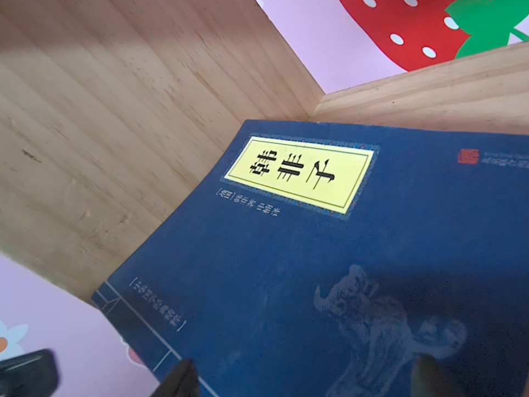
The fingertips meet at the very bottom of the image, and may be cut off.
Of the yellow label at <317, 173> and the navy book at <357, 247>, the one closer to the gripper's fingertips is the navy book.
